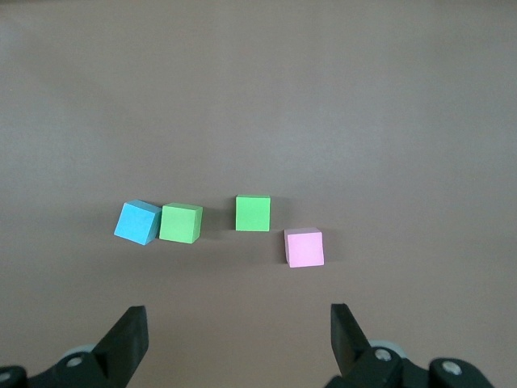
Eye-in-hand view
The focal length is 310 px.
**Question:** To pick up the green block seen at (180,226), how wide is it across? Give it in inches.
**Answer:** Approximately 2.8 inches.

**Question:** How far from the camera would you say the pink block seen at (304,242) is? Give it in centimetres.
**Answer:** 55.7 centimetres.

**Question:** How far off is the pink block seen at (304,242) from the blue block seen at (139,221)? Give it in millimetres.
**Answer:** I get 294 millimetres.

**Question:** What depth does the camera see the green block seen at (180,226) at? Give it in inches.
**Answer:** Depth: 21.7 inches.

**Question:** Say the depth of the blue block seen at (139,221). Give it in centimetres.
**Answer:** Looks like 55.2 centimetres.

